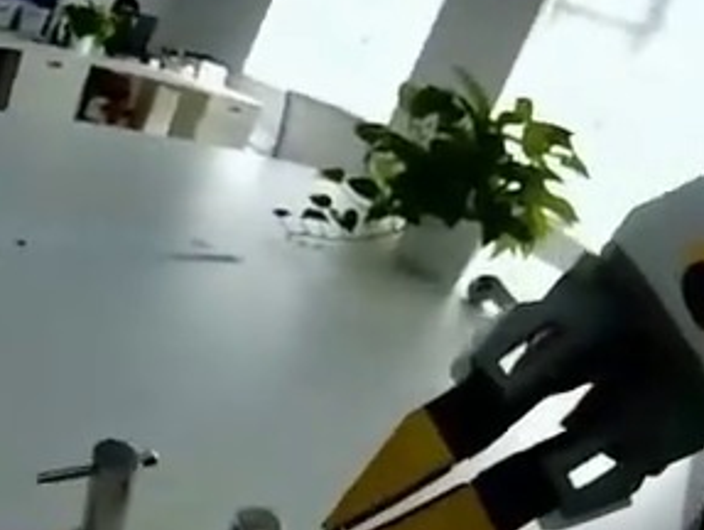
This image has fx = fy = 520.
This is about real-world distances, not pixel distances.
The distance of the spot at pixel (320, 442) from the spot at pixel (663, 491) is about 19.4 inches.
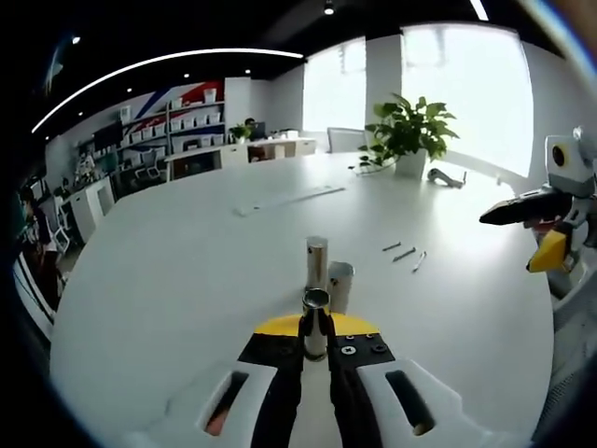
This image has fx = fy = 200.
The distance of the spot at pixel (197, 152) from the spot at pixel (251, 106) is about 124.9 inches.
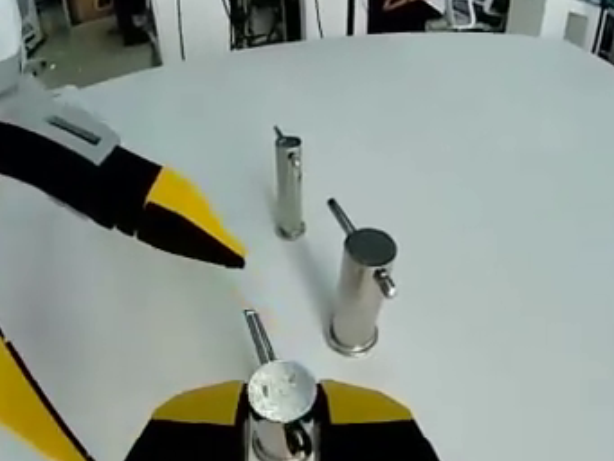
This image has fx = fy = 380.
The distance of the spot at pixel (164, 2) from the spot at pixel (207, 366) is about 80.4 inches.
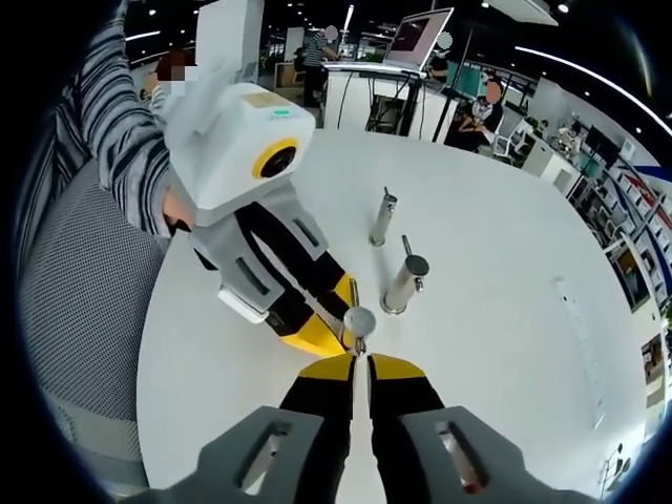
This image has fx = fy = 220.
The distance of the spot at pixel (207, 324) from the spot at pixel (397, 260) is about 8.2 inches.
